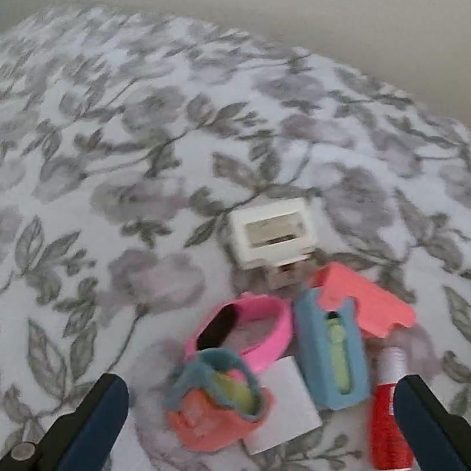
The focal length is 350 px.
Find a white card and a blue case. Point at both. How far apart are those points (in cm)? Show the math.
White card: pixel (293, 414), depth ≈ 17.3 cm
Blue case: pixel (316, 363), depth ≈ 18.6 cm
Difference in the image plane ≈ 2.8 cm
Depth difference = 18.6 - 17.3 = 1.3 cm
Total distance = √(difference in the image plane² + depth difference²) = √(2.8² + 1.3²) = 3.1 cm
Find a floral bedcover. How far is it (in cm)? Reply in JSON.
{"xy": [31, 236], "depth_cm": 23.5}
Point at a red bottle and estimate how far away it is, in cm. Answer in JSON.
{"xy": [392, 454], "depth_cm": 17.2}
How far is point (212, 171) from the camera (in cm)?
26.9
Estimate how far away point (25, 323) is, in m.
0.21
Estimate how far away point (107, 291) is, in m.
0.22
